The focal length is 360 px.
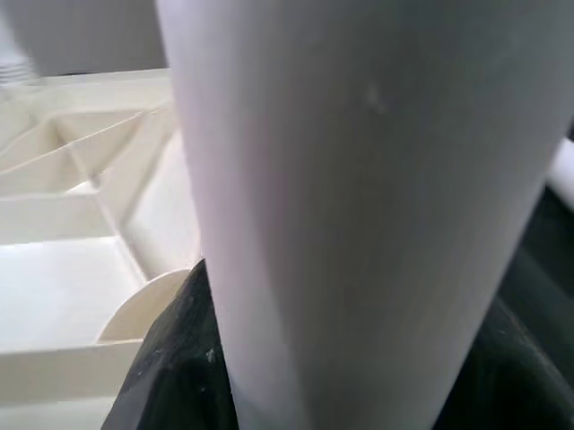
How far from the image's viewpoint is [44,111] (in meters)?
0.335

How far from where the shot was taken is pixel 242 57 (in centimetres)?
4.3

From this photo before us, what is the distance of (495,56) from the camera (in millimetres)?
41

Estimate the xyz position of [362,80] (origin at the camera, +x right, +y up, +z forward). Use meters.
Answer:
(0.009, 0.015, 0.042)

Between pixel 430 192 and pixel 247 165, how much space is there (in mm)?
25

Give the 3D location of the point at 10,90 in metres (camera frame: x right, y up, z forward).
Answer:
(-0.267, 0.116, 0.348)

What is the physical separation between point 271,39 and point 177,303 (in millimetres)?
48

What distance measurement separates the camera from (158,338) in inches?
2.34

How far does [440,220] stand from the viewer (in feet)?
0.161

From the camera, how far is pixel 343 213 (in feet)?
0.159

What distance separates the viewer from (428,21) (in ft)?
0.125

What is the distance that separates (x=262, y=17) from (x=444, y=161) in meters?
0.028

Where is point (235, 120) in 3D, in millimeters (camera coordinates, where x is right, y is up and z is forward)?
(-7, 12, 47)

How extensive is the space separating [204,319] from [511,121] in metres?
0.054

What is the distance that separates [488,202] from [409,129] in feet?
0.054

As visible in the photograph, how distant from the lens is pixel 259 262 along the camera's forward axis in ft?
0.179

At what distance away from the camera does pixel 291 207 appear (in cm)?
5.0
